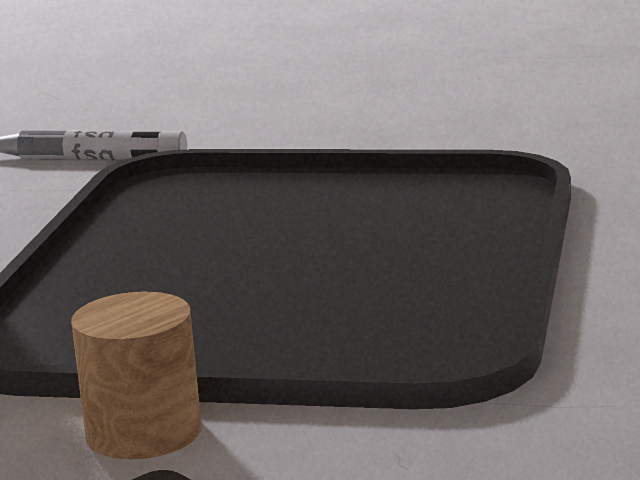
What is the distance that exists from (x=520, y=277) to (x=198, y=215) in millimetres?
204

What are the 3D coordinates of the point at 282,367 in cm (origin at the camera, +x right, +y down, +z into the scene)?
(-1.7, 5.7, 76.4)

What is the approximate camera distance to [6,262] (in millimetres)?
916

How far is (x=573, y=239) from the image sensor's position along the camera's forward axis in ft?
2.94

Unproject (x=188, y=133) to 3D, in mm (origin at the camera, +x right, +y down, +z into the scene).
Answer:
(-85, -69, 1117)

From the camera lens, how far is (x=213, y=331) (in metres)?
0.81

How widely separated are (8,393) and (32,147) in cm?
34.0

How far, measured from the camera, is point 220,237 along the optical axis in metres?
0.92

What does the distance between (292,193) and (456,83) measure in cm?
24.7

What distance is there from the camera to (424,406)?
2.372ft

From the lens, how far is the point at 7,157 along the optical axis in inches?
42.99

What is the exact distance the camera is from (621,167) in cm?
100.1

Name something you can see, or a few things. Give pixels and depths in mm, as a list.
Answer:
- tray (307, 272): 868 mm

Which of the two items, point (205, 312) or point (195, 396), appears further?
point (205, 312)

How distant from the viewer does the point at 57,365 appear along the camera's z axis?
75.8cm

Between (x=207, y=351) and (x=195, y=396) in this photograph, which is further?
(x=207, y=351)

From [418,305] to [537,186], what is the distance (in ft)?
0.58

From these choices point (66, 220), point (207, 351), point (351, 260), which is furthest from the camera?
point (66, 220)
